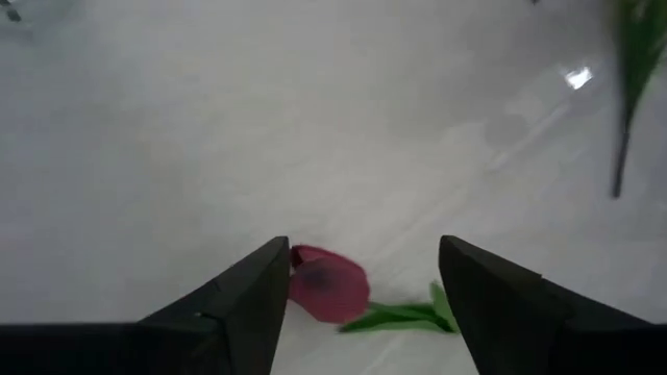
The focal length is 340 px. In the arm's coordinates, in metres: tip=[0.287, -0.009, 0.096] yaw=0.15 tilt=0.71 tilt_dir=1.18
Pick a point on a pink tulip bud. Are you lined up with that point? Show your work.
Pink tulip bud: at (328, 283)
Where the gripper would land if lowered straight down: (305, 258)
Offset right in the image ≈ 0.011 m
Offset up in the image ≈ -0.012 m
Image right, in the arm's axes = (cos(yaw), sin(yaw)) = (cos(0.15), sin(0.15)) = (0.989, 0.149)
Image up, in the arm's axes = (-sin(yaw), cos(yaw)) = (-0.149, 0.989)
Move = offset right · image right + offset up · image up = 0.011 · (0.989, 0.149) + (-0.012) · (-0.149, 0.989) = (0.013, -0.010) m
New position = tip + move = (0.287, -0.009) + (0.013, -0.010) = (0.300, -0.019) m
Length of the move = √(0.013² + (-0.010)²) = 0.016 m
Lined up (within 0.02 m)? 0.016 < 0.02, so yes
